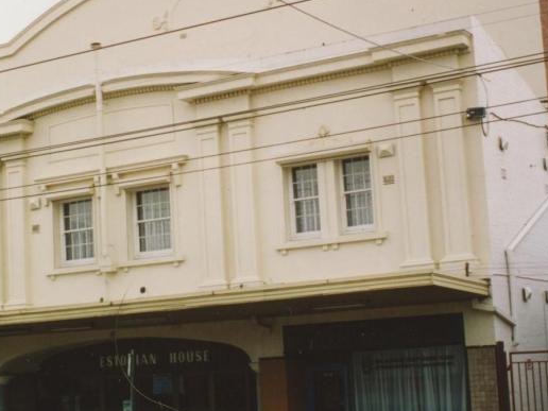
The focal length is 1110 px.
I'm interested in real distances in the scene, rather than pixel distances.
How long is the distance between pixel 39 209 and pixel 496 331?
36.3 feet

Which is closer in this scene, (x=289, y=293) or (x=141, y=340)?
(x=289, y=293)

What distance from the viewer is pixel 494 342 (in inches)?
796

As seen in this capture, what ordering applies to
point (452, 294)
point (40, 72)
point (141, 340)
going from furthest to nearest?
1. point (40, 72)
2. point (141, 340)
3. point (452, 294)

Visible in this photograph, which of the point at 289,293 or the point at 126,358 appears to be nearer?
the point at 289,293

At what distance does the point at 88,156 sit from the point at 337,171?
6203 millimetres

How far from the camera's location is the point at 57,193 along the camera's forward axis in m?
25.3

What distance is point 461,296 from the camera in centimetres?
1991

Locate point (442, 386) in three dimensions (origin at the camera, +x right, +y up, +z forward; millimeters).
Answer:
(3143, -3373, 20797)

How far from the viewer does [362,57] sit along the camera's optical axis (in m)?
21.5

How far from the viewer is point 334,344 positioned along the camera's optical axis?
2164 cm

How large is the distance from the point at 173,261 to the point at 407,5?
8.85 meters

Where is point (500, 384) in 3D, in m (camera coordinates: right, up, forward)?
(4.06, -3.22, 19.99)

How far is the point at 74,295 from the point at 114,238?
1.67 meters

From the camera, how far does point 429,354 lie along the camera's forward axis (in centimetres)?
2103

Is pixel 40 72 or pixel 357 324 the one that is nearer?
pixel 357 324

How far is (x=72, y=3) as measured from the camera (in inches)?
1134

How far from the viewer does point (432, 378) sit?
20.9m

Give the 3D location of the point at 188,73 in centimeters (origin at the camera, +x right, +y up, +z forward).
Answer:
(-182, 281, 2361)

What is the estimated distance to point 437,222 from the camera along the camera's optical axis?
2085cm

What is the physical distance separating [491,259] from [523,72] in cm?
622

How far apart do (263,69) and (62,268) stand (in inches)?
261

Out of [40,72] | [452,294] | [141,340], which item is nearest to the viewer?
[452,294]
